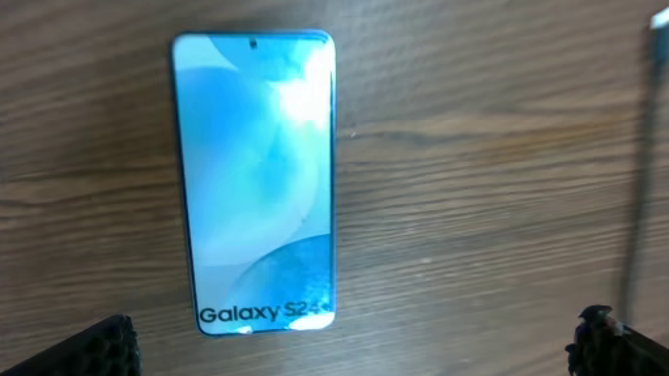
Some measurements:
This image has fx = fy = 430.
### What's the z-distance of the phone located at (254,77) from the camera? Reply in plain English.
In camera coordinates, the phone located at (254,77) has a depth of 7.7 inches.

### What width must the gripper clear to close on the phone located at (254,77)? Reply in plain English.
The width of the phone located at (254,77) is 2.9 inches.

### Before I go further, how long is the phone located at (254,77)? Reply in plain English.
Based on the photo, the length of the phone located at (254,77) is estimated at 6.1 inches.

